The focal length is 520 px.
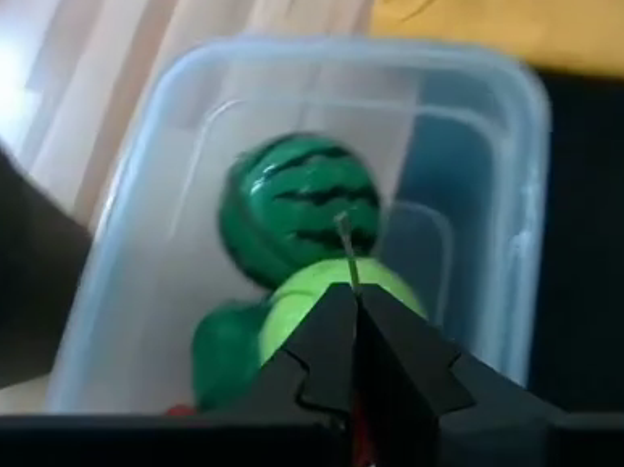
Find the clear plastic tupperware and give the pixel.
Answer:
(507, 119)

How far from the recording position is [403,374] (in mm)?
71

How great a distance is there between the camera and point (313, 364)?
0.070 metres

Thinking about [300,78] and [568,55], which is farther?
[568,55]

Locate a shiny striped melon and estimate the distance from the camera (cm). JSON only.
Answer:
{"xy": [299, 200], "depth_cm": 17.3}

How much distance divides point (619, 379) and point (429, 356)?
0.503 feet

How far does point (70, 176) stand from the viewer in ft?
0.870

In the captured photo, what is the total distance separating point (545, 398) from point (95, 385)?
0.156m

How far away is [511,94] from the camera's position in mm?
140

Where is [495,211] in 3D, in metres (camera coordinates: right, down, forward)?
(0.054, -0.006, 0.153)

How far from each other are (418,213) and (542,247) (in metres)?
0.051

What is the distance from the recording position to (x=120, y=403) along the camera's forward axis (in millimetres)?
167

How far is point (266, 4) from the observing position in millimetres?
271

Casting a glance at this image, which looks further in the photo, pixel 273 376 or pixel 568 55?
pixel 568 55

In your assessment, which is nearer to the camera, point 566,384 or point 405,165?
point 566,384

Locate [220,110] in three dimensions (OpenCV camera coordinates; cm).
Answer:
(-3.3, -4.5, 18.9)

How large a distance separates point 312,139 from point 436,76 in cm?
5.0

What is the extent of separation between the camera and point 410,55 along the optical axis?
6.07 inches

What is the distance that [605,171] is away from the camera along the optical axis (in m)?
0.208
